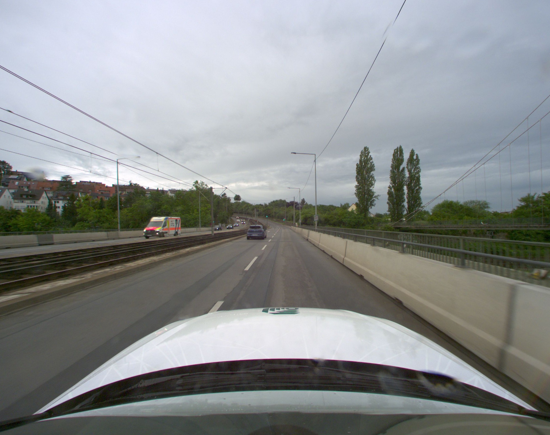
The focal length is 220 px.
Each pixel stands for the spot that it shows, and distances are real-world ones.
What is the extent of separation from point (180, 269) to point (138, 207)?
72117 millimetres

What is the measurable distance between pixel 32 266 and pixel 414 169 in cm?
8541

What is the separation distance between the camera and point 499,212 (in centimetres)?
7309

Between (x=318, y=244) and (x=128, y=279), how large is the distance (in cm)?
1058

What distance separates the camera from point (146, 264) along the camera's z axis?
7.87 metres

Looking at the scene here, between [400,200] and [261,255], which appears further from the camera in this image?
[400,200]

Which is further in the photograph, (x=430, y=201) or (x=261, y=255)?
(x=430, y=201)

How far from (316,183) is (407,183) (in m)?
57.1

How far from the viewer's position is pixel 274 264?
8.36 metres

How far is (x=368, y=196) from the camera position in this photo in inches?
2918

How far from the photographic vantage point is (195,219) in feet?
228

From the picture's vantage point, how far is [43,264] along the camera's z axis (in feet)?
29.1

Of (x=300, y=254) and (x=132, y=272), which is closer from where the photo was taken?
(x=132, y=272)

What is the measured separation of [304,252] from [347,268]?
4.55 m

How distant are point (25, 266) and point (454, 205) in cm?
10091

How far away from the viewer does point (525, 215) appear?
6561 centimetres

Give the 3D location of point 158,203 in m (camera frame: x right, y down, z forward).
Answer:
(-37.33, -4.34, 72.57)

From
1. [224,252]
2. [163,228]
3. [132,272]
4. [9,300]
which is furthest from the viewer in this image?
[163,228]

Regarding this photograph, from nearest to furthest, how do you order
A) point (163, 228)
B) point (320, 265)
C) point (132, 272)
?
point (132, 272) < point (320, 265) < point (163, 228)

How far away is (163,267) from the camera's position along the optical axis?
8.15m

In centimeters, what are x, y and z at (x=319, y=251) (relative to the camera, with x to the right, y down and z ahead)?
(254, 187, 1252)

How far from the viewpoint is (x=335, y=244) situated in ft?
32.7

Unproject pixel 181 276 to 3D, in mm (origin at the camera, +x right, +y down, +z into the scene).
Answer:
(-2738, 1726, 6555)
